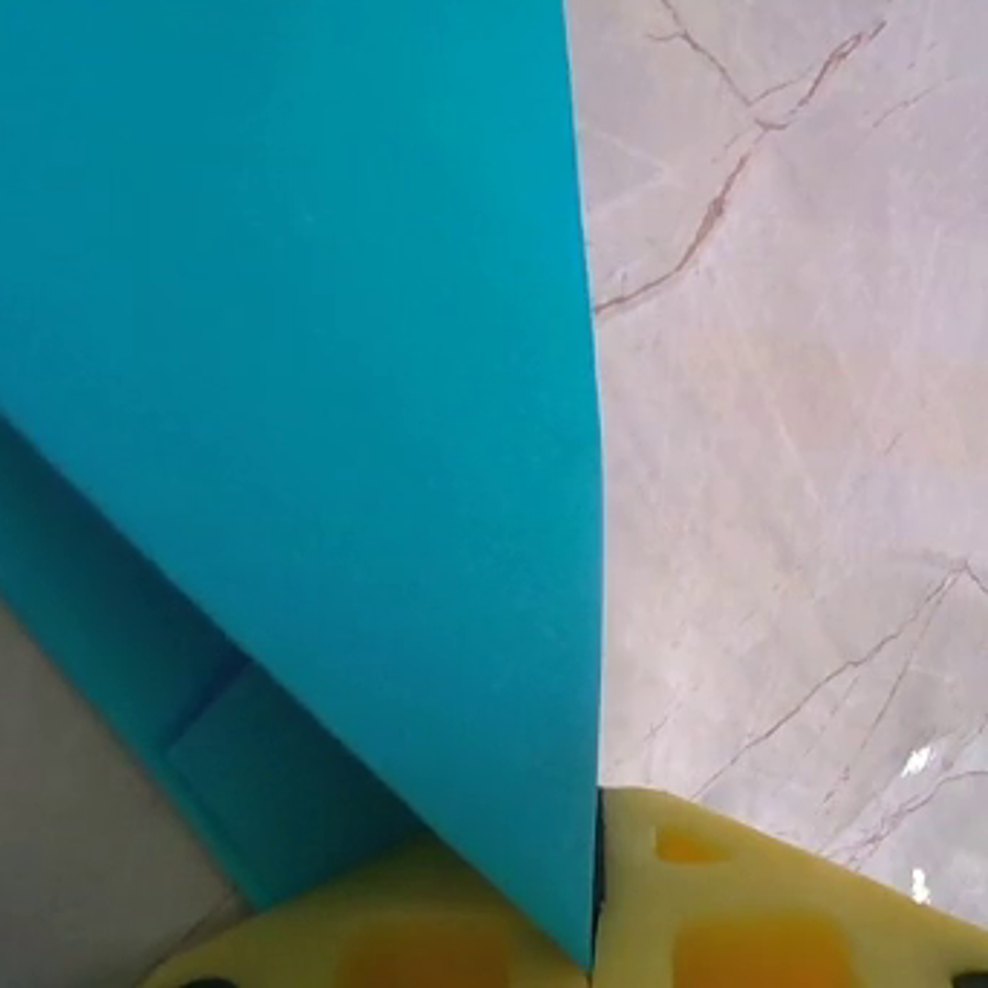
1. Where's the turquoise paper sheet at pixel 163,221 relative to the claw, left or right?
Going by the photo, left.
